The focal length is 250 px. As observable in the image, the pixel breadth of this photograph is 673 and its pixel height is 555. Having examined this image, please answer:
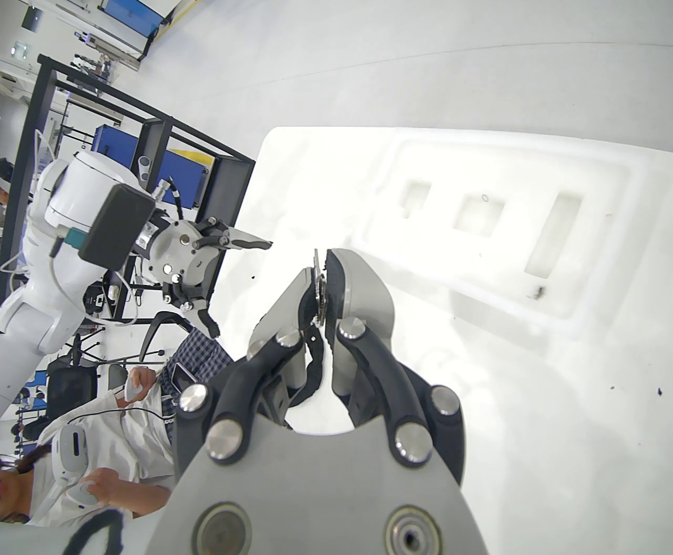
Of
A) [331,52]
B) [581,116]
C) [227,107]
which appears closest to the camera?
[581,116]

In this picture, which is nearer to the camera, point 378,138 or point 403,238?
point 403,238

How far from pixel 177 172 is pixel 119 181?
1.957m

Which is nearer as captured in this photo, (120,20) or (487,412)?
(487,412)

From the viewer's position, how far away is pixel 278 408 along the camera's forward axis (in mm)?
82

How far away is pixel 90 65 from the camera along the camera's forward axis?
3.937 metres

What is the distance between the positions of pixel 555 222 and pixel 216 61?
3304 millimetres

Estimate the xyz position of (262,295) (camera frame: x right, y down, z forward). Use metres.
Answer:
(-0.159, 0.071, 0.602)

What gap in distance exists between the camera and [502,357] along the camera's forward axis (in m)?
0.308

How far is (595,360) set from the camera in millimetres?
252

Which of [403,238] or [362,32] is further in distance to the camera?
[362,32]

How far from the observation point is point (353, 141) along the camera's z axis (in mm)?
489

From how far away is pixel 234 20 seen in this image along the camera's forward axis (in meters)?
2.373

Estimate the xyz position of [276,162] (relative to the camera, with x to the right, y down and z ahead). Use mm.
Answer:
(-131, -261, 628)

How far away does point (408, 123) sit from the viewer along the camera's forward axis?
1094 mm

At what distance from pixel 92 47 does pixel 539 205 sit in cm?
661.8

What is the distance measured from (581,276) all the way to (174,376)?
105.0 cm

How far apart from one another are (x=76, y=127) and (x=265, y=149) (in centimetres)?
468.5

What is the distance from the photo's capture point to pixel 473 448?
0.310 m

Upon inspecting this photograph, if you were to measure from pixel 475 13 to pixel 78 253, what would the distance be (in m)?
1.550

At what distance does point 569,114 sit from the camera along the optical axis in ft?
2.423

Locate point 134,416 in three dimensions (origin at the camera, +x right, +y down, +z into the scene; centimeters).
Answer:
(-60.2, 46.9, 74.2)

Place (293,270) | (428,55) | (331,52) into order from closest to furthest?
(293,270)
(428,55)
(331,52)
